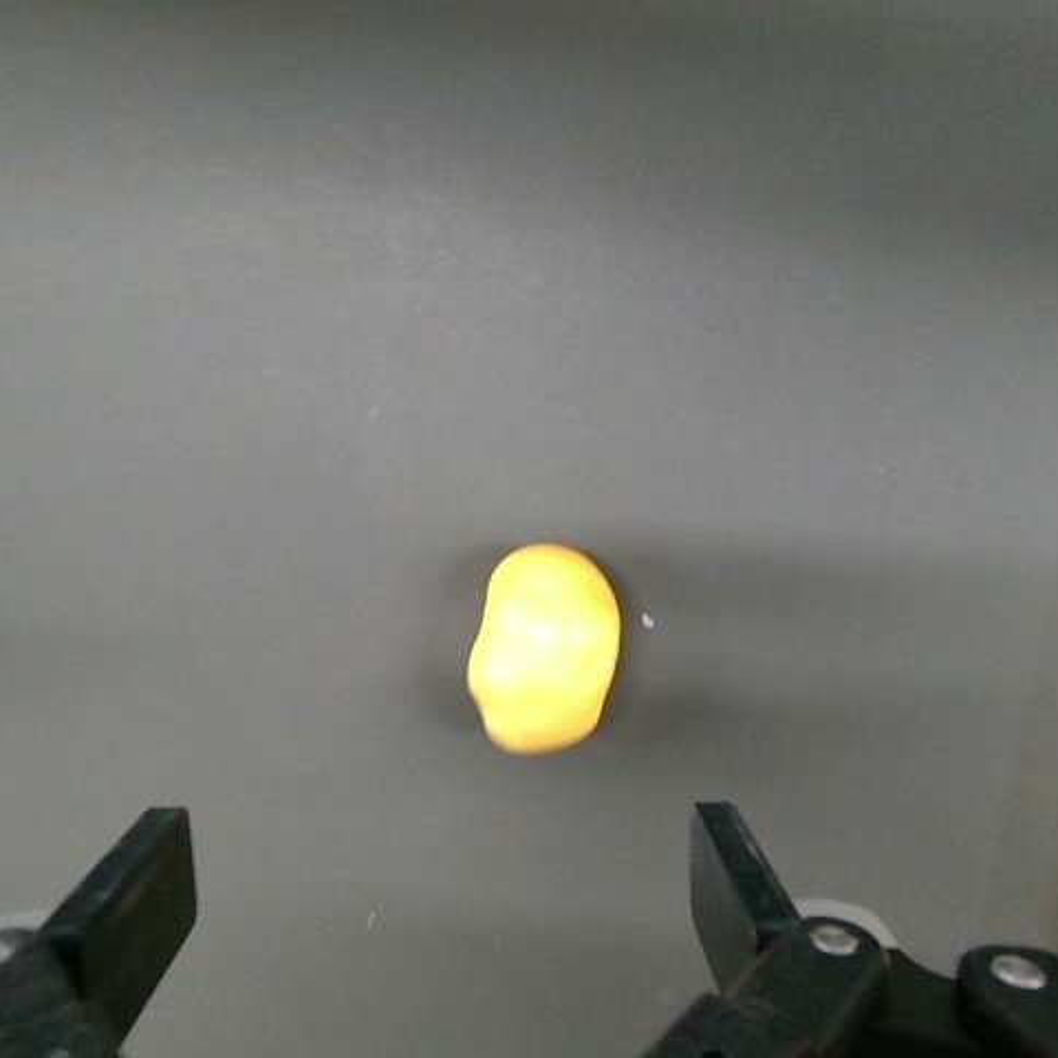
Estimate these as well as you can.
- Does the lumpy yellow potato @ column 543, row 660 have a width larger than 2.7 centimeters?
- yep
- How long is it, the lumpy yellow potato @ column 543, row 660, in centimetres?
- 9.5 centimeters
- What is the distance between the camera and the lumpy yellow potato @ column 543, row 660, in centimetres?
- 36.9 centimeters
